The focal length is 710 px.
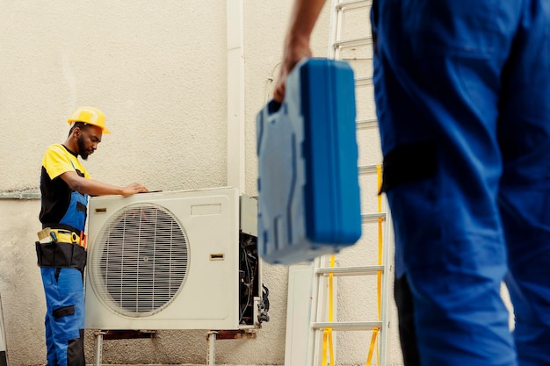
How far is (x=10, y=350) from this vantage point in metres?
4.13

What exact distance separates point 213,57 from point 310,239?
3.37 m

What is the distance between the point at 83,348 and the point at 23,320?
2.90ft

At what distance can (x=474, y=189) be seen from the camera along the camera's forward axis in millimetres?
822

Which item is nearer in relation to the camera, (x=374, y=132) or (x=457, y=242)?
(x=457, y=242)

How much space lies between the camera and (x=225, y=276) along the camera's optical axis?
3240 millimetres

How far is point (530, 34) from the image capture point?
0.88m

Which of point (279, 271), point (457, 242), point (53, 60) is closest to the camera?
point (457, 242)

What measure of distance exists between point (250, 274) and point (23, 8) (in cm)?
244

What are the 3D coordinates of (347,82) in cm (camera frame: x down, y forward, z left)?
(-13, 90, -9)

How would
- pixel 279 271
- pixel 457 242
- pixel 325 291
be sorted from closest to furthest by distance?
pixel 457 242 → pixel 325 291 → pixel 279 271

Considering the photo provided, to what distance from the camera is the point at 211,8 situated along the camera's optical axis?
13.6 ft

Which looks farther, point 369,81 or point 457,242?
point 369,81

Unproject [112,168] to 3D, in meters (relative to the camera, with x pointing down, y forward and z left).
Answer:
(-0.09, 4.16, 0.96)

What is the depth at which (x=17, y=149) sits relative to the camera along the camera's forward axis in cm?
439

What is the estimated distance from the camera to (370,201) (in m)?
3.63

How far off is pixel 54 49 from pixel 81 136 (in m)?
0.93

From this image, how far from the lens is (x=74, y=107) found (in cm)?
430

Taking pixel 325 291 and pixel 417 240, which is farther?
pixel 325 291

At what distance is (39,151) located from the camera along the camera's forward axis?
14.2ft

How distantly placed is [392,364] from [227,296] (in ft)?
2.92

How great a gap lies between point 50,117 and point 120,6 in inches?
31.8

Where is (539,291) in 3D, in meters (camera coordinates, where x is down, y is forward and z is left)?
(0.14, 0.91, -0.34)
